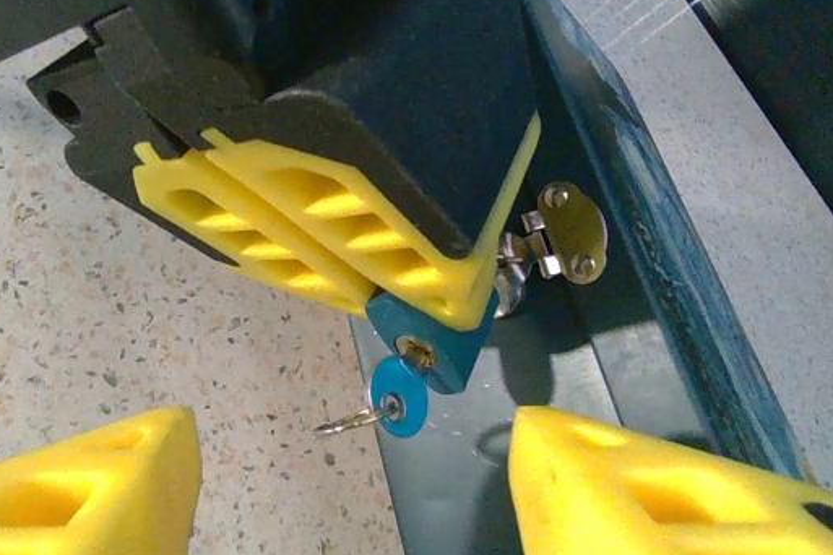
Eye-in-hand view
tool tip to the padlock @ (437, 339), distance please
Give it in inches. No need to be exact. 1
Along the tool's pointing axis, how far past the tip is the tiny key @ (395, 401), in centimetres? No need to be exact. 2
